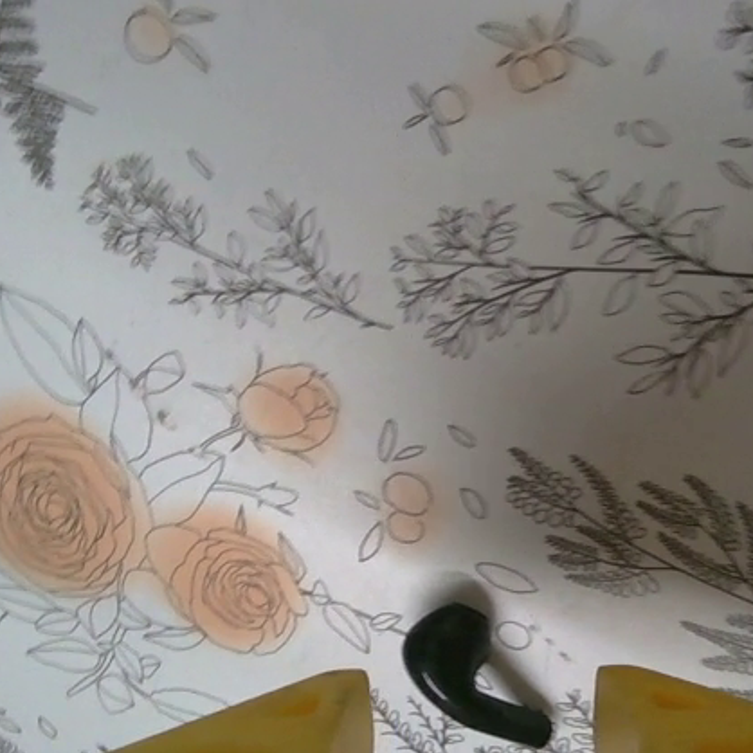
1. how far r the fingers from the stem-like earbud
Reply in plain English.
I estimate 3.2 cm.
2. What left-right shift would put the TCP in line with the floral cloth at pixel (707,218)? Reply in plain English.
3.4 cm right, more or less.
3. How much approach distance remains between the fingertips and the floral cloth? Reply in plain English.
That'd be 3.9 cm.
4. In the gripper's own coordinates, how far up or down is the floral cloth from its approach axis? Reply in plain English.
5.6 cm up relative to the gripper axis.
